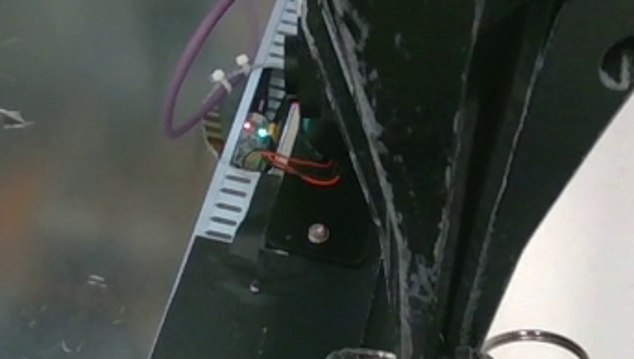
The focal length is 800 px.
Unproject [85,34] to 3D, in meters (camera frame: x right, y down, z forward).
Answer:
(-0.170, -0.106, 0.638)

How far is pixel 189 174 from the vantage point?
57.8 cm

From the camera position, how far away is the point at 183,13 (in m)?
0.647

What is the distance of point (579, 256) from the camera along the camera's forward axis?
0.546 meters

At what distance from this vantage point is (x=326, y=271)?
0.540 m

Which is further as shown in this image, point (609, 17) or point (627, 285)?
point (627, 285)

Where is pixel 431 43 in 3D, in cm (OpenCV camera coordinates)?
(1.4, -1.6, 9.6)

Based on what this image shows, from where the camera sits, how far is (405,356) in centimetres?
14.8

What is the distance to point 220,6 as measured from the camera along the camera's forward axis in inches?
25.46

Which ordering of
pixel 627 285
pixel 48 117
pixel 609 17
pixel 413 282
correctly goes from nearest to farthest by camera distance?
pixel 609 17, pixel 413 282, pixel 627 285, pixel 48 117

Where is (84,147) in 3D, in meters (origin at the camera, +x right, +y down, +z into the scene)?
(-0.161, -0.021, 0.589)

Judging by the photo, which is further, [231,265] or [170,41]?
[170,41]

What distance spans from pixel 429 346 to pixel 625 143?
0.499 metres

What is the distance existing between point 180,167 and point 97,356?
5.65 inches

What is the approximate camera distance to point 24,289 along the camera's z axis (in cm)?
53.7

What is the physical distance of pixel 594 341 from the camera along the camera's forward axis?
514 millimetres

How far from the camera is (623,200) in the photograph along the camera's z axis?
56.7cm

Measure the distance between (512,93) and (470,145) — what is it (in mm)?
12

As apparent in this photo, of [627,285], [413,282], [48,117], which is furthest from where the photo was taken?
[48,117]

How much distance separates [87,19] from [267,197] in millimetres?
205

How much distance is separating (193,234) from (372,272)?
0.124 m

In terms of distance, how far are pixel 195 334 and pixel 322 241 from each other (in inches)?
4.07
